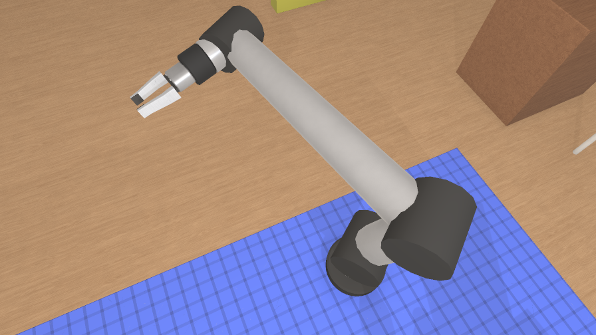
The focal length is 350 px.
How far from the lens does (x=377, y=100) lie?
216.5 cm

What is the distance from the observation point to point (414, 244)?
44.3cm

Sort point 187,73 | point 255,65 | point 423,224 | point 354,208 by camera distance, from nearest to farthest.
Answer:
point 423,224 → point 255,65 → point 187,73 → point 354,208

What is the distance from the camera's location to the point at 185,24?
97.05 inches

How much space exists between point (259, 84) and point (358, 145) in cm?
24.6

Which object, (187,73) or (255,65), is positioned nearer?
(255,65)

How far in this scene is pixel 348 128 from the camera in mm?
565

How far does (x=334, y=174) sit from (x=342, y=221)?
1055 mm

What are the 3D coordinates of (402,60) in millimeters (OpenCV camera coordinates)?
(694, -708, 2343)

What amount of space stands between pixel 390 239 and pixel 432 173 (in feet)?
1.70

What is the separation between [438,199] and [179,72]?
557 millimetres

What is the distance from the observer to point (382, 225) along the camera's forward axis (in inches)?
21.91

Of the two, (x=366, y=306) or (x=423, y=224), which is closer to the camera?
(x=423, y=224)

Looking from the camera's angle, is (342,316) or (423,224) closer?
(423,224)

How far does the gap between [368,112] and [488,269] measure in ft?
4.69

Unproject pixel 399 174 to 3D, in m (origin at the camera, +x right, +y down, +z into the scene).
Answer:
(0.146, 0.010, 0.510)

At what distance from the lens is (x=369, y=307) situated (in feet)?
2.47

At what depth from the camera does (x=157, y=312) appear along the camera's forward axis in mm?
739

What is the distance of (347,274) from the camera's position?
68.1 cm

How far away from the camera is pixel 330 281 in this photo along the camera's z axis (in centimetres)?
77.2

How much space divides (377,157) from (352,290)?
1.125 ft

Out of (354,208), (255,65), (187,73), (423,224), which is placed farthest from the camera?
(354,208)

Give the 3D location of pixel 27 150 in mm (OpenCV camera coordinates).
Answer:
(-1471, -92, 1923)
